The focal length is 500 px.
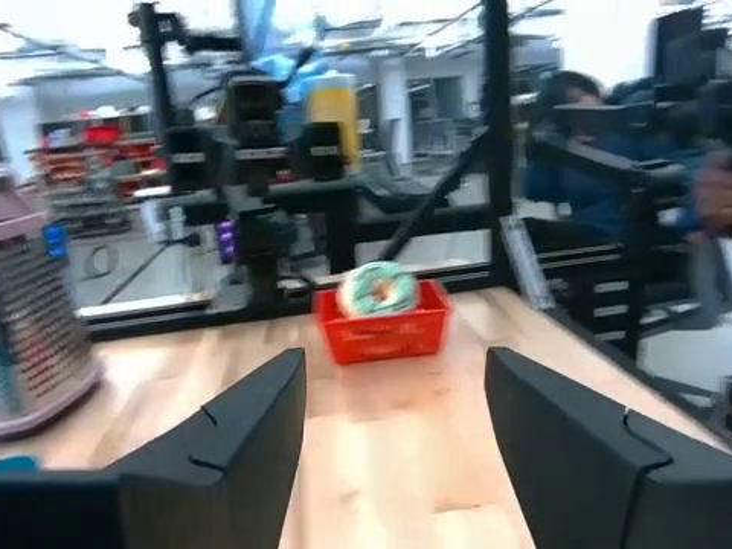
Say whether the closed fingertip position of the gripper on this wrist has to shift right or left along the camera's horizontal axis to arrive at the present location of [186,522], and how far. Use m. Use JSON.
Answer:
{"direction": "left", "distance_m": 0.025}

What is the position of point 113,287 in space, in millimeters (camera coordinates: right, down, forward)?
(-1823, 93, 3504)

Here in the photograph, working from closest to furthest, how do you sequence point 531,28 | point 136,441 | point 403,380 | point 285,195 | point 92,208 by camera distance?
point 136,441 < point 403,380 < point 285,195 < point 531,28 < point 92,208

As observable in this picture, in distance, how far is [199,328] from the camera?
0.706 metres

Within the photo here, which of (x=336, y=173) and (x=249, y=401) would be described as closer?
(x=249, y=401)

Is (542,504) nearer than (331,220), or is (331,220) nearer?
(542,504)

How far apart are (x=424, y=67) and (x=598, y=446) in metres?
4.457

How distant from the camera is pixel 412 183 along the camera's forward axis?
1234mm

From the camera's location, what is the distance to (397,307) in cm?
55.3

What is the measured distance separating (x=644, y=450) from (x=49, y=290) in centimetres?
57.6

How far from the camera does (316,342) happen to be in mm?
623

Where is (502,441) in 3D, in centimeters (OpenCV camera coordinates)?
(2.7, 3.3, 9.7)

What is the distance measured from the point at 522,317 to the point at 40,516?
65.1 centimetres

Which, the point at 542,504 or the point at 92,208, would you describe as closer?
the point at 542,504

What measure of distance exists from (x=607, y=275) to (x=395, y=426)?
1.669 ft

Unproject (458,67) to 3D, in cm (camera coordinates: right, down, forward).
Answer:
(76.8, -172.7, 415.3)

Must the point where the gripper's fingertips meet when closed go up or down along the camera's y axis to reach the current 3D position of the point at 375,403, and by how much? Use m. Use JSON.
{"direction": "down", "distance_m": 0.104}

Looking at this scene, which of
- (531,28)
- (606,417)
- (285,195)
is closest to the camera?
(606,417)

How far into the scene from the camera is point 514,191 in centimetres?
72.3

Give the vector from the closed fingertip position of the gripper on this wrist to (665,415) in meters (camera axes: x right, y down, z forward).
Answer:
(0.243, 0.098, 0.306)

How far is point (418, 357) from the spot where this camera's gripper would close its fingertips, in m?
0.460

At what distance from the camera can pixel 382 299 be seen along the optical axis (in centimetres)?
55.8

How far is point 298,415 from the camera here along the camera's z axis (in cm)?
9.3

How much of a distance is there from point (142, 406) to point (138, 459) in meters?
0.508

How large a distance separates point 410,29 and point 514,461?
4.401 metres

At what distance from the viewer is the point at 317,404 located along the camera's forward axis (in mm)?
483

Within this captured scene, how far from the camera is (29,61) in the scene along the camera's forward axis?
4275 mm
